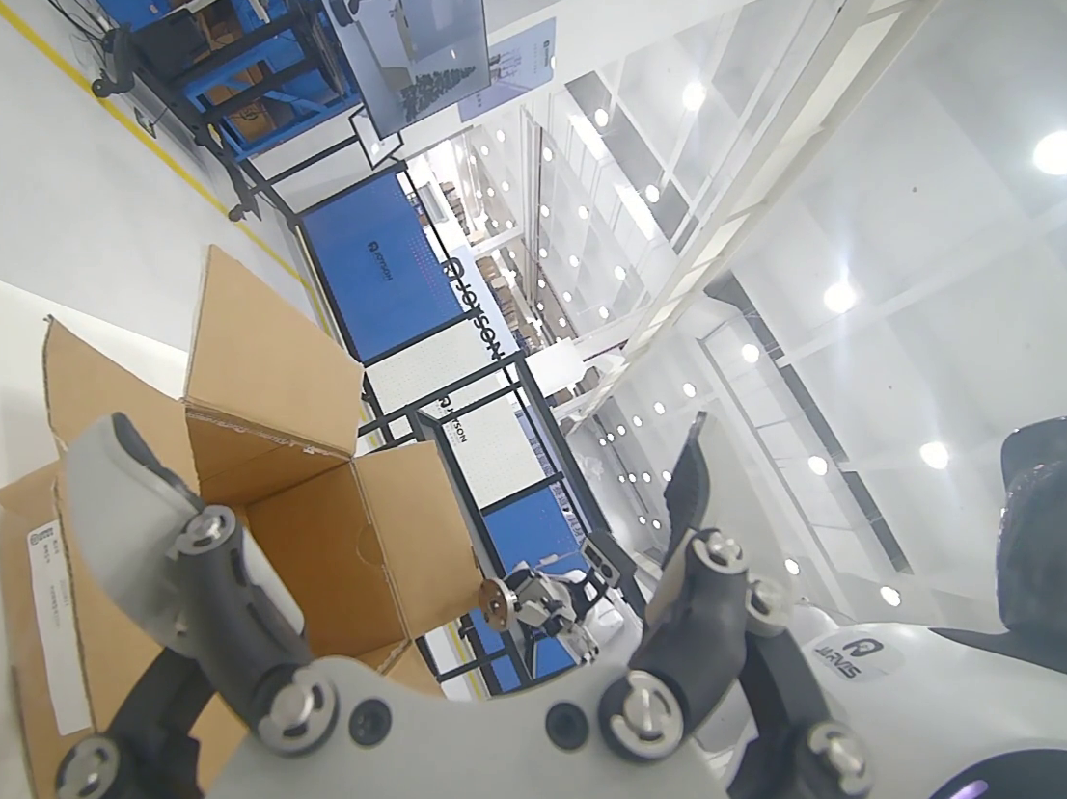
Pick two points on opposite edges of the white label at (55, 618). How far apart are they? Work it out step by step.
Physical size ~ 12.8 cm
Opposite edges: (41, 526), (74, 732)
Size in the image = sqrt((74 - 41)**2 + (732 - 526)**2) = 209 px
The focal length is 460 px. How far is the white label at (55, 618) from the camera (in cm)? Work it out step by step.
Depth = focal length * physical size / size in the image = 460 * 12.8 / 209 = 28.2 cm
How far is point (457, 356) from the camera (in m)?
3.597
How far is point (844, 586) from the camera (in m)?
5.020
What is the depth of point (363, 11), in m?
2.139
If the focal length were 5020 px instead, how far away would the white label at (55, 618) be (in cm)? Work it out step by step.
Depth = focal length * physical size / size in the image = 5020 * 12.8 / 209 = 307.4 cm
